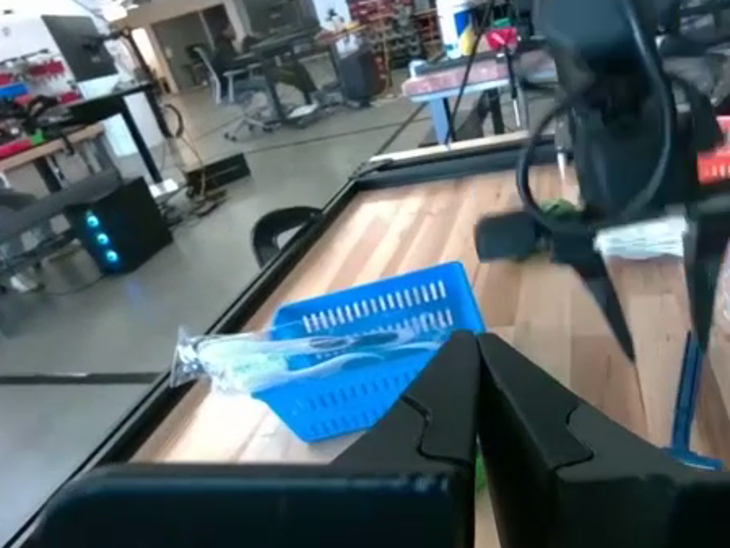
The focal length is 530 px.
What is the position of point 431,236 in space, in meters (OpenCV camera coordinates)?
(0.081, -0.044, 0.622)

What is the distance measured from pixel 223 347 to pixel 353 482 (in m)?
0.332

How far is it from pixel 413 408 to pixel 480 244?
249mm

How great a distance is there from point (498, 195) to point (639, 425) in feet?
1.380

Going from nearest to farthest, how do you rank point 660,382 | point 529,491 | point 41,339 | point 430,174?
1. point 529,491
2. point 660,382
3. point 430,174
4. point 41,339

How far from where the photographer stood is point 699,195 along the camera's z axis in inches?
9.98

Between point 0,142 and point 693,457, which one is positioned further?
point 0,142

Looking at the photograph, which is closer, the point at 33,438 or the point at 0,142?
the point at 33,438

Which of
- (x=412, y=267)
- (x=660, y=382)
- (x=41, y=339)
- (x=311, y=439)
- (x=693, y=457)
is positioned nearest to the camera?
(x=693, y=457)

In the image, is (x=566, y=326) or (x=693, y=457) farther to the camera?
(x=566, y=326)

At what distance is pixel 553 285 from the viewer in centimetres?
45.3

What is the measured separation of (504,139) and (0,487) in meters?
2.087

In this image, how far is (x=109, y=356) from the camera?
8.532ft

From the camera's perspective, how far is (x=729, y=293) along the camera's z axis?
14.28 inches

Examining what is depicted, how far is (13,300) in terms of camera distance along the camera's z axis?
3.732m

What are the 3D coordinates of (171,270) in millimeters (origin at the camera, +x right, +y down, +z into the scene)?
(-1167, -20, 3379)

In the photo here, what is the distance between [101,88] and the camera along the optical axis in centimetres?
373.2

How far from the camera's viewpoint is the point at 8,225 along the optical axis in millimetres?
3338

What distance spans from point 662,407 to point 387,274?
322mm

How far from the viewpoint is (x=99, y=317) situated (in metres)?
3.037

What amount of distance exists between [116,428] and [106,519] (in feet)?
1.482

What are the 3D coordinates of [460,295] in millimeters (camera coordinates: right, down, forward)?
(76, 17, 407)

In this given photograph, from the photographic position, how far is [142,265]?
11.840ft
